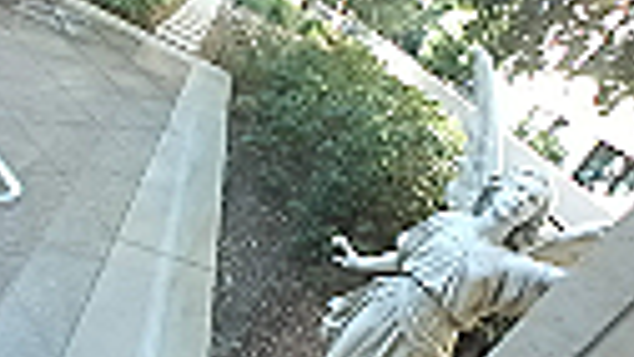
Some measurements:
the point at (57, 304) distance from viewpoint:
149.9 cm
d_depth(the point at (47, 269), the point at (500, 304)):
56.2 cm
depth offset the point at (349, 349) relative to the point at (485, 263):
22.7 cm
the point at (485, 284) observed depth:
100.0 cm
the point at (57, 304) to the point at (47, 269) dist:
13.5 cm
